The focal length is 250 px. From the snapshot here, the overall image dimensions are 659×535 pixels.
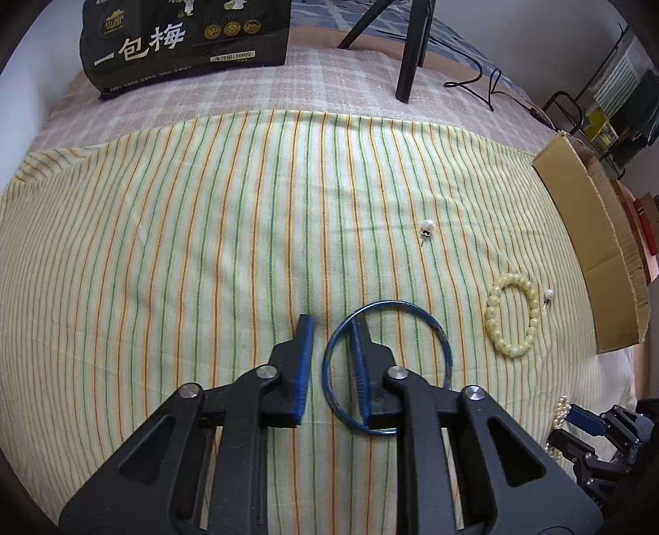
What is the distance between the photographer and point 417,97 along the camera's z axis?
221 mm

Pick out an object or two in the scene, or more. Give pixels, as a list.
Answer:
- black cable [480, 73]
- cream bead bracelet [492, 302]
- black snack bag [185, 37]
- thin blue bangle [443, 341]
- open cardboard box [584, 230]

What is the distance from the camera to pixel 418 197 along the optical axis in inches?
6.17

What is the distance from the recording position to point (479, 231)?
15.6 cm

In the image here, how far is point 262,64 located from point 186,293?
240 millimetres

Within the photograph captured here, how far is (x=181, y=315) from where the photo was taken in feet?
0.345

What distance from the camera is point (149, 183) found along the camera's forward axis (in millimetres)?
126

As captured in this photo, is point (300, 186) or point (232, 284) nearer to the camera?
point (232, 284)

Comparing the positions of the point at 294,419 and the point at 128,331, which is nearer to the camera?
the point at 294,419

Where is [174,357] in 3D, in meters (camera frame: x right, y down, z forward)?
(-0.074, 0.046, 0.097)

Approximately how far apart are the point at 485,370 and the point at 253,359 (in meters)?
0.130

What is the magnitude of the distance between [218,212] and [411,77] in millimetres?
234

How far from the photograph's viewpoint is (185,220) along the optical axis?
4.83 inches

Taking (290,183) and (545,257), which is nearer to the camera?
(290,183)

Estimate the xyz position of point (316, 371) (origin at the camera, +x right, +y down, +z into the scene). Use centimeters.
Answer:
(-0.6, 5.2, 10.9)

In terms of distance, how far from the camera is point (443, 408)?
0.065 meters

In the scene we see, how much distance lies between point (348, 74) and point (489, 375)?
0.954 feet

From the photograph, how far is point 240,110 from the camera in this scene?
0.164m
